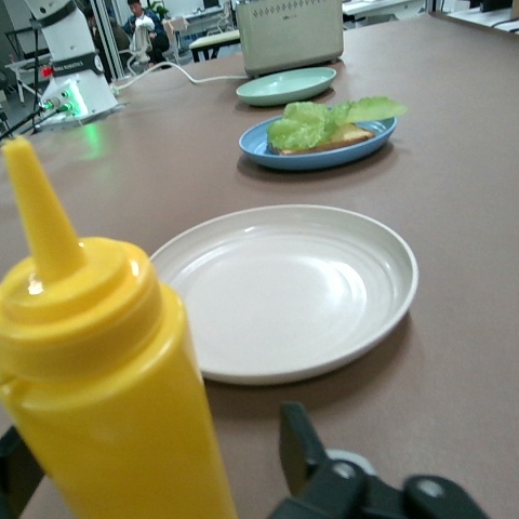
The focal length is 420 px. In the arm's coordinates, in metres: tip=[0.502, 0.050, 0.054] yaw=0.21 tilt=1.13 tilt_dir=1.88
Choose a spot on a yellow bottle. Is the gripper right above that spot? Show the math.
Yellow bottle: at (105, 400)
Going straight down, the gripper lands at: (205, 497)
Offset right in the picture ≈ 0.009 m, after correcting for the viewing angle (in raw pixels, the point is left of the landing spot)
Offset up in the picture ≈ -0.054 m, after correcting for the viewing angle (in raw pixels, the point is above the landing spot)
Picture right, in the arm's axes = (cos(yaw), sin(yaw)) = (cos(0.21), sin(0.21)) = (0.978, 0.208)
Picture up, in the arm's axes = (-sin(yaw), cos(yaw)) = (-0.208, 0.978)
Move = offset right × picture right + offset up × picture up = 0.009 × (0.978, 0.208) + (-0.054) × (-0.208, 0.978) = (0.020, -0.051) m
New position = tip + move = (0.502, 0.050) + (0.020, -0.051) = (0.522, -0.001) m
Distance to move = √(0.020² + (-0.051)²) = 0.055 m
Lined up (within 0.02 m)? 0.055 ≥ 0.02, so no
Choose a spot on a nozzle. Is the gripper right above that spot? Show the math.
Nozzle: at (52, 240)
Going straight down, the gripper lands at: (205, 497)
Offset right in the picture ≈ 0.004 m
Offset up in the picture ≈ -0.035 m, after correcting for the viewing angle (in raw pixels, the point is above the landing spot)
Picture right, in the arm's axes = (cos(yaw), sin(yaw)) = (cos(0.21), sin(0.21)) = (0.978, 0.208)
Picture up, in the arm's axes = (-sin(yaw), cos(yaw)) = (-0.208, 0.978)
Move = offset right × picture right + offset up × picture up = 0.004 × (0.978, 0.208) + (-0.035) × (-0.208, 0.978) = (0.011, -0.033) m
New position = tip + move = (0.502, 0.050) + (0.011, -0.033) = (0.513, 0.017) m
Distance to move = √(0.011² + (-0.033)²) = 0.035 m
Lined up (within 0.02 m)? 0.035 ≥ 0.02, so no
